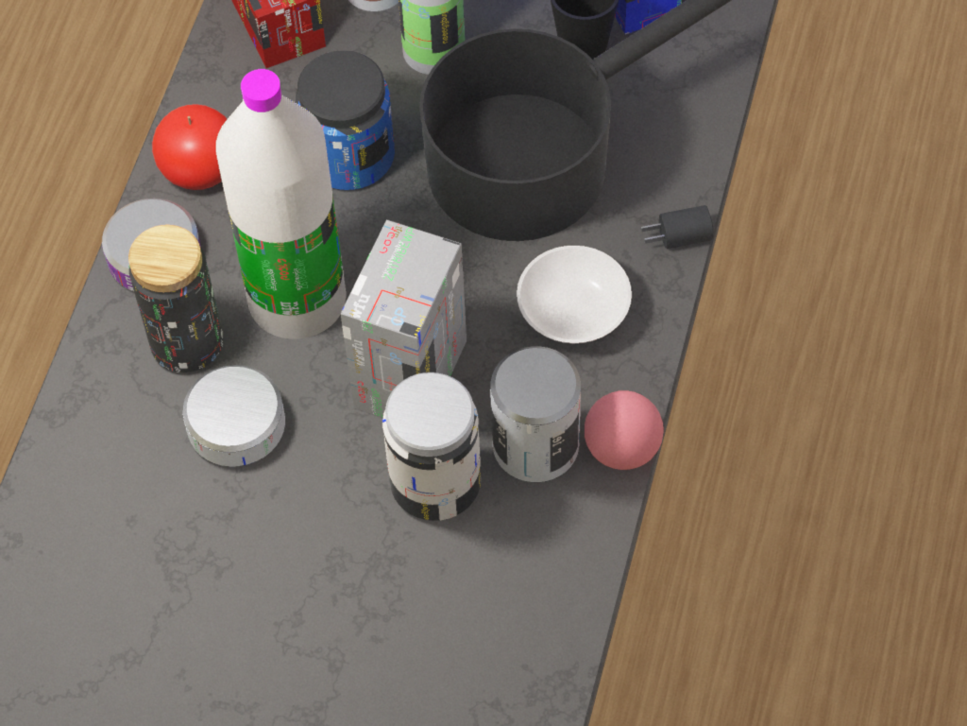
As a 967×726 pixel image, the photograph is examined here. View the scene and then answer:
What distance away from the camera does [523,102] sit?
2148 millimetres

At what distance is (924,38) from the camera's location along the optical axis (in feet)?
10.91

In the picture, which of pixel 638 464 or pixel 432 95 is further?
pixel 432 95

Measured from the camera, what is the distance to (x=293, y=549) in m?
1.92

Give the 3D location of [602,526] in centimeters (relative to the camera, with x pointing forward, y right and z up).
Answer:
(192.9, 10.0, -13.7)

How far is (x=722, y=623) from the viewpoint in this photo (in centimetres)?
286.9

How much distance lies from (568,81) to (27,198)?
51.83 inches

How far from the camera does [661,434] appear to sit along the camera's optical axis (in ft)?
6.32

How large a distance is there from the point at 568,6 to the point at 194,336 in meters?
0.50

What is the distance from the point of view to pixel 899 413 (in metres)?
3.01

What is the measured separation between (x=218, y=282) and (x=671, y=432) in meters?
1.08

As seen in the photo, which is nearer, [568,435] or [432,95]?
[568,435]

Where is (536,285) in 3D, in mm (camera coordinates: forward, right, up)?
(2036, 47, 69)

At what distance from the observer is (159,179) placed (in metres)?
2.12

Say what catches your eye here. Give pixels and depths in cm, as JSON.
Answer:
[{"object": "can", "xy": [234, 415], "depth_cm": 195.0}, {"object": "charger", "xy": [683, 227], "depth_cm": 204.6}]

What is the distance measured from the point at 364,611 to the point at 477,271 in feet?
1.13

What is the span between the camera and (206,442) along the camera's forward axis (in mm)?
1939
